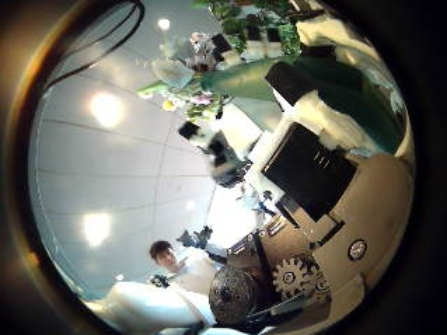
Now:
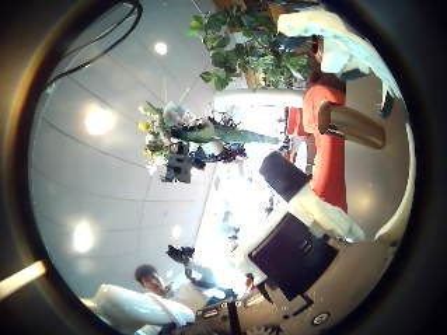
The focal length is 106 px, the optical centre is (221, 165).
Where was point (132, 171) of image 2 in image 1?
[144, 149]
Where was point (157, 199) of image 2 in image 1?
[171, 175]
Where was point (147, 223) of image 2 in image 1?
[162, 199]
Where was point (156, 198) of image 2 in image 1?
[169, 174]
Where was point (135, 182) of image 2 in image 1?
[148, 160]
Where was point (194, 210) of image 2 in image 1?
[206, 186]
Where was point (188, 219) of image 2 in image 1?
[201, 194]
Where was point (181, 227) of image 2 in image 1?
[194, 202]
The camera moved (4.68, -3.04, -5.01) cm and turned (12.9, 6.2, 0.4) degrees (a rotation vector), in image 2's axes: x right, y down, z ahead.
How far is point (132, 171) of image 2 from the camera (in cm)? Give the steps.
In image 1: (144, 149)
Lens distortion: too large to triangulate
Depth ~ 143.6 cm
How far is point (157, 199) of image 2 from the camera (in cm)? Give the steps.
In image 1: (171, 175)
Lens distortion: too large to triangulate
Depth ~ 195.2 cm
